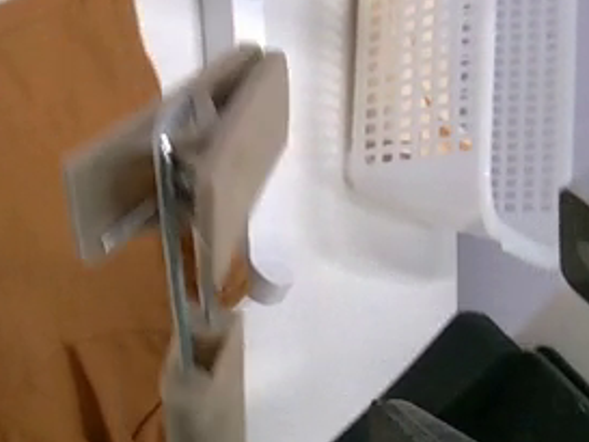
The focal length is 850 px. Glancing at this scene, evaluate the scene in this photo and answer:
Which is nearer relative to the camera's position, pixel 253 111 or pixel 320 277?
pixel 253 111

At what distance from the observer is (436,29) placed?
0.561m

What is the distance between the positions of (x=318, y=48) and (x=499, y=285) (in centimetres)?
37.4

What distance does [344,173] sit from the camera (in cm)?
59.8

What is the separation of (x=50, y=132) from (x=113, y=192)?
21.1cm

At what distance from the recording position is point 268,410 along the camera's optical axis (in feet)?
1.602

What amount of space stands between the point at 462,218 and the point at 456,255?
10.85 inches

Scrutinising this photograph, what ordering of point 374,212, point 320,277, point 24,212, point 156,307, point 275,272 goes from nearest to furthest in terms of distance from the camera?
point 24,212, point 156,307, point 275,272, point 320,277, point 374,212

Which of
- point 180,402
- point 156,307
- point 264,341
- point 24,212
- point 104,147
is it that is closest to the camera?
point 104,147

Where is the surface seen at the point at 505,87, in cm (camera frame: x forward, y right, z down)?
(77.9, 17.8, -11.2)

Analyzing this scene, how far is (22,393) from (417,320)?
0.469 meters

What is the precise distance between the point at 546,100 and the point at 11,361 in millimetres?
580

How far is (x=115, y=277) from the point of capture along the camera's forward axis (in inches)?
14.18

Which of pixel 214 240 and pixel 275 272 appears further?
pixel 275 272

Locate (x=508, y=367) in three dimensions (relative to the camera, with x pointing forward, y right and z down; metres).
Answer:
(0.239, 0.058, 0.041)

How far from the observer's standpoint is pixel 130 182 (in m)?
0.136

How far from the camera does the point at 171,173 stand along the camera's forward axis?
0.438 ft

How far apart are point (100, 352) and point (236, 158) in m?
0.226

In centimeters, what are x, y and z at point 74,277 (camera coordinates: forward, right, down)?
(33.7, -9.0, 2.3)

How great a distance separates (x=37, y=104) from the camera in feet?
1.073

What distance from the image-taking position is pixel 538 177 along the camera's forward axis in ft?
2.486

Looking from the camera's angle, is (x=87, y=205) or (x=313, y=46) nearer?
(x=87, y=205)

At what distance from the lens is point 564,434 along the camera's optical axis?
225 millimetres
